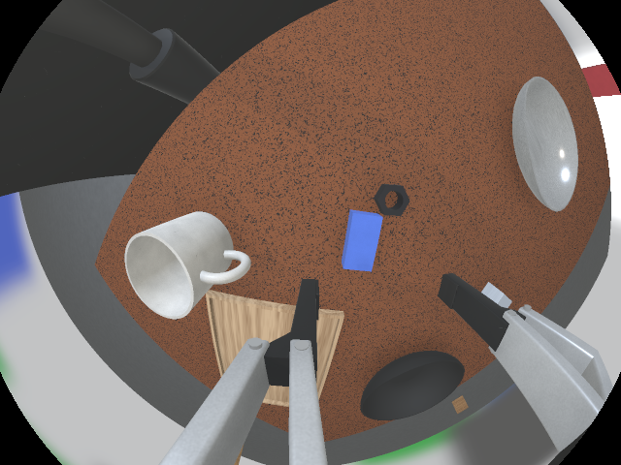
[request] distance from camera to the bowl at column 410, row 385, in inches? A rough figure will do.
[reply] That's 12 in.
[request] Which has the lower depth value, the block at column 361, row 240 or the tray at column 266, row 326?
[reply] Should be the block.
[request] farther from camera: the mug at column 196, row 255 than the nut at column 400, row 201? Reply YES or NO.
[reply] NO
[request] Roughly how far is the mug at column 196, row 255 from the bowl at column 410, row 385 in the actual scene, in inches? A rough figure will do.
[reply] Close to 17 in.
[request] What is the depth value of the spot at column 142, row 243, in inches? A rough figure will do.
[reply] About 7 in from the camera.
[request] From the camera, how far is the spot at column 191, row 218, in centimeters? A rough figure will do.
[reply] The camera is 20 cm from the spot at column 191, row 218.
